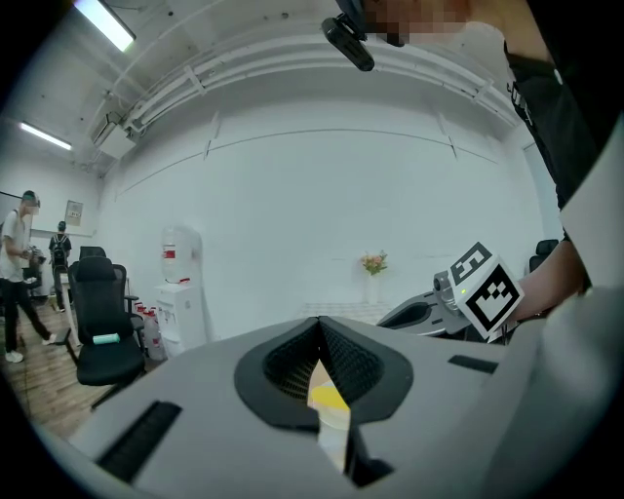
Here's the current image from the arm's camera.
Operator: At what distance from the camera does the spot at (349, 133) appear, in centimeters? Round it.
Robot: 105 centimetres.
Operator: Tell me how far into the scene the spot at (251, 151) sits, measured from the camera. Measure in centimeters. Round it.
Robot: 110 centimetres.
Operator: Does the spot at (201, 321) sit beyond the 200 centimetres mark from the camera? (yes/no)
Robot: No.
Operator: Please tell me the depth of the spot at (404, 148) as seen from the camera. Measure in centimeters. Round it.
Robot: 101 centimetres.
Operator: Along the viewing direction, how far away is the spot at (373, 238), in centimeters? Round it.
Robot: 100 centimetres.
